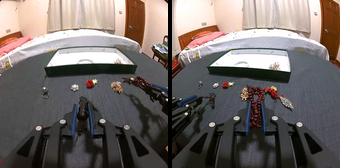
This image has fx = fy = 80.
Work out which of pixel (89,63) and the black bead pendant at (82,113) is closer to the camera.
The closer one is the black bead pendant at (82,113).

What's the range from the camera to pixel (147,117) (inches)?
It's roughly 5.0 inches from the lens.

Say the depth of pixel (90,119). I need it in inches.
Roughly 3.2 inches.

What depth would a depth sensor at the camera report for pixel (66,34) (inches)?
Maybe 32.8 inches.

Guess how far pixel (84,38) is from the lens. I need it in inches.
The camera is 21.3 inches from pixel (84,38).

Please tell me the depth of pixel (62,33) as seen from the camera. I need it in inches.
That's 40.4 inches.

